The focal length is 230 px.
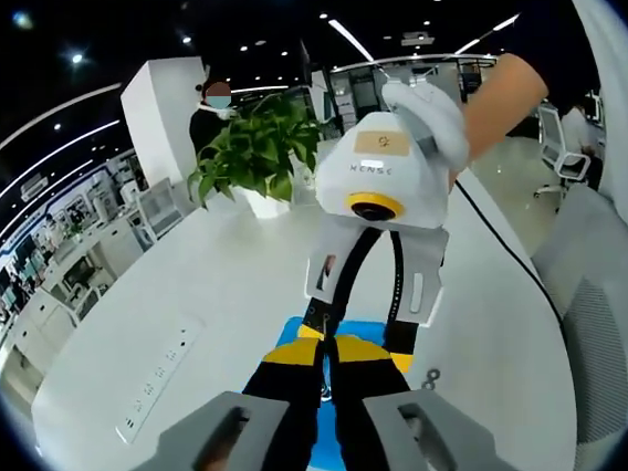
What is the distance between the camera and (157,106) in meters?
2.15

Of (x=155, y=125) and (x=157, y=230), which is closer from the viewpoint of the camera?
(x=157, y=230)

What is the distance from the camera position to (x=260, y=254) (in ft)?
1.74

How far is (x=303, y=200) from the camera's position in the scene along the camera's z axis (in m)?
0.74

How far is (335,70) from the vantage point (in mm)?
4792

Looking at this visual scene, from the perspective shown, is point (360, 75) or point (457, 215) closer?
point (457, 215)

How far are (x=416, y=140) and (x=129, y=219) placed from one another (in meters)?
2.77

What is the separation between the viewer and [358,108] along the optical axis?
17.159ft

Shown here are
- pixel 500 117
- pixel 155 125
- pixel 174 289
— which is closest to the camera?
pixel 500 117

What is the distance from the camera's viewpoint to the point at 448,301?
0.926 ft

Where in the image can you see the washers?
(430, 377)

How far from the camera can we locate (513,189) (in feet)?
6.05

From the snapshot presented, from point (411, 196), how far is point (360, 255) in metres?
0.07

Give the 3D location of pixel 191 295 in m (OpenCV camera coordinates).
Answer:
(-0.273, 0.134, 0.458)

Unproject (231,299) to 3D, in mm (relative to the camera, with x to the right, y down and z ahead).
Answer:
(-159, 122, 419)

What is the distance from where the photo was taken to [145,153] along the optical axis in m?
2.62

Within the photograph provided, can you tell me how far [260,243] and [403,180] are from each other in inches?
20.21

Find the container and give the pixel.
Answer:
(332, 442)

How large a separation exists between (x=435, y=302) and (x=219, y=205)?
1014mm
